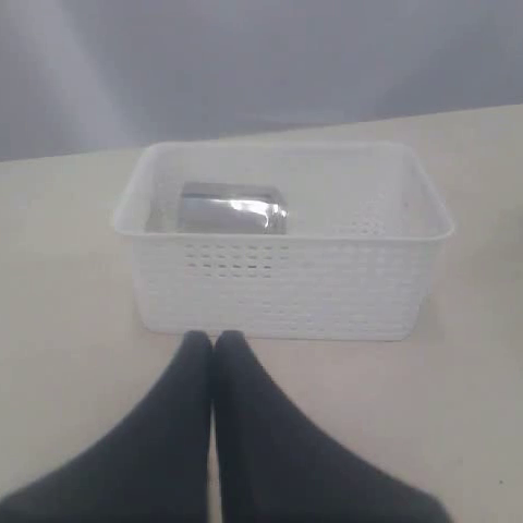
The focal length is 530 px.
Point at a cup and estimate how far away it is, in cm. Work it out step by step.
Pixel: (232, 210)
Edges: (177, 207), (285, 210)
Size in the image = √((285 - 177)² + (210 - 207)²) = 108 px
True size ≈ 9.1 cm
Distance = focal length · true size / size in the image = 530 · 9.1 / 108 = 44.7 cm
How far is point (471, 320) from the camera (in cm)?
39.2
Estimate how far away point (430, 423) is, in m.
0.32
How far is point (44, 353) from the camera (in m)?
0.38
